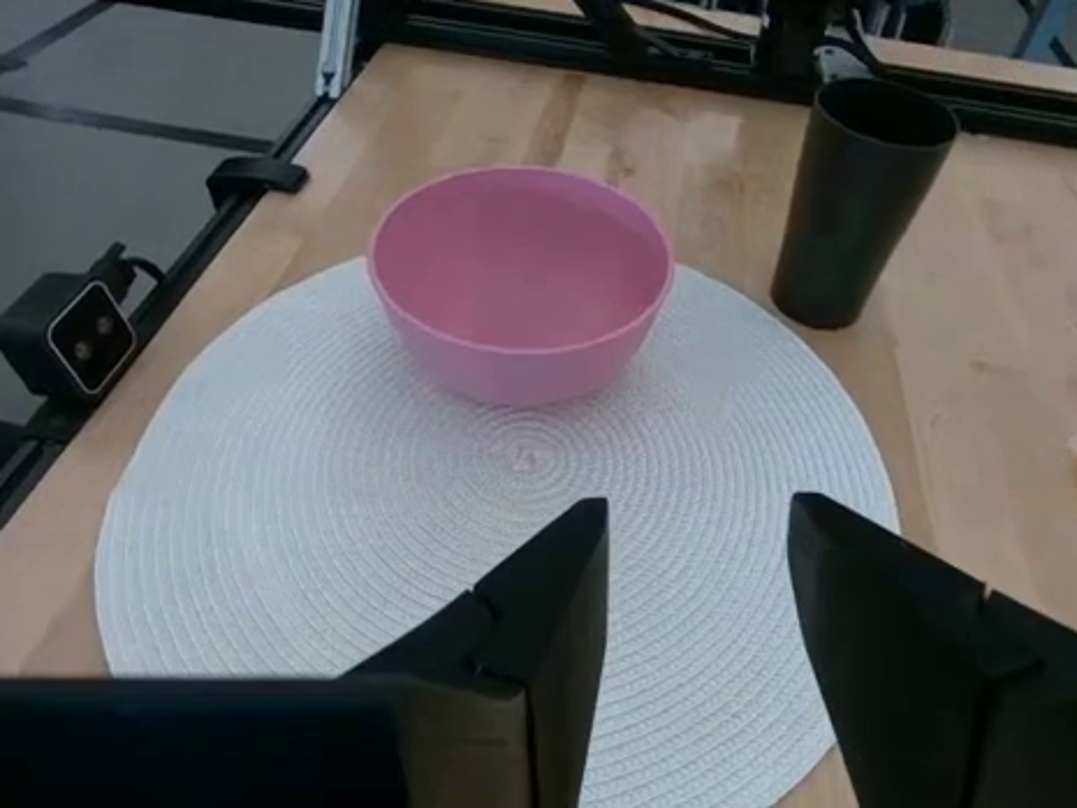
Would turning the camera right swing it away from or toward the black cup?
toward
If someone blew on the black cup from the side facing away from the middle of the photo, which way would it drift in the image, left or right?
left
